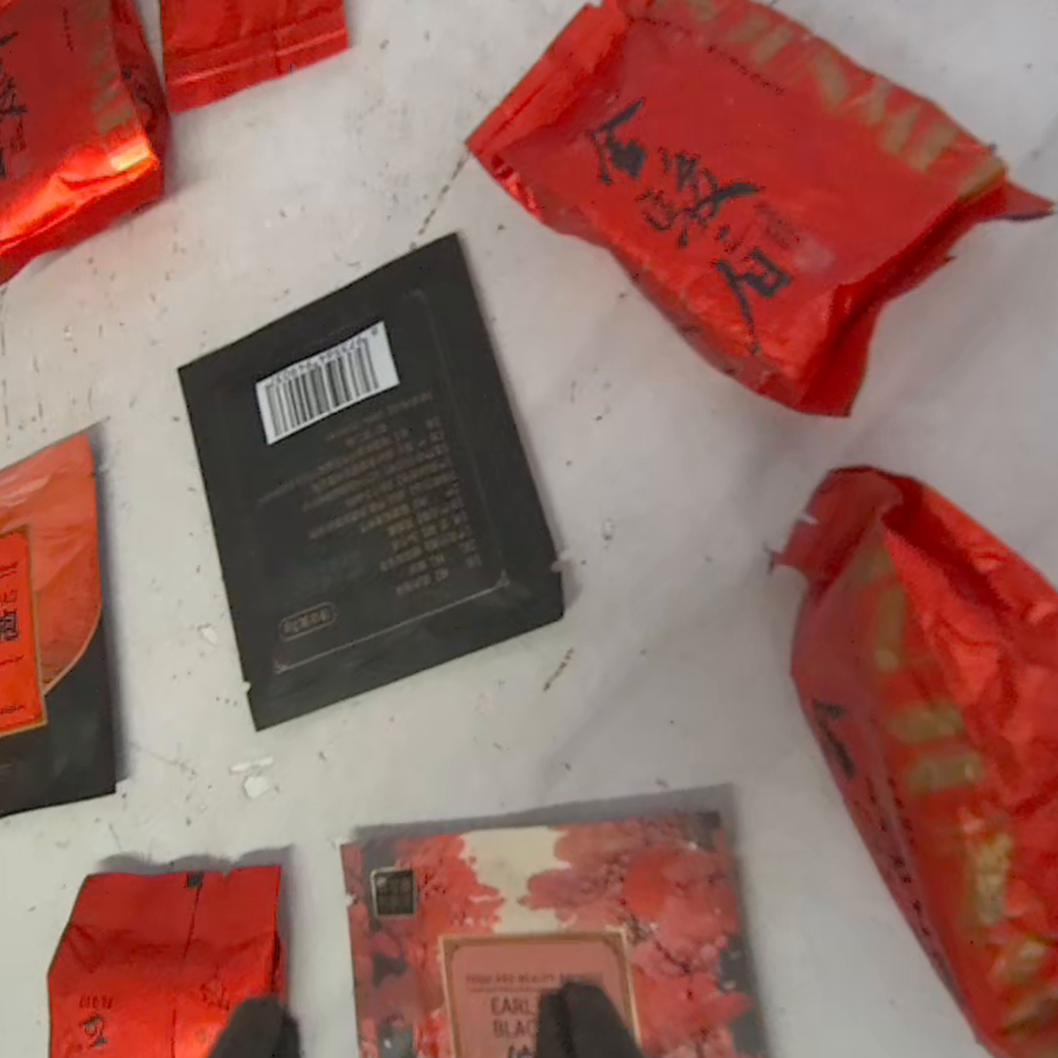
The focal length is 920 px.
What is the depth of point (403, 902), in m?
0.192
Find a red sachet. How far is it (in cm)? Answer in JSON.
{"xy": [778, 188], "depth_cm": 16.8}
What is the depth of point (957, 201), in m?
0.161
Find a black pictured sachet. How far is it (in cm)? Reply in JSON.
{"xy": [386, 542], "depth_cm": 20.8}
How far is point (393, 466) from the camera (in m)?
0.210
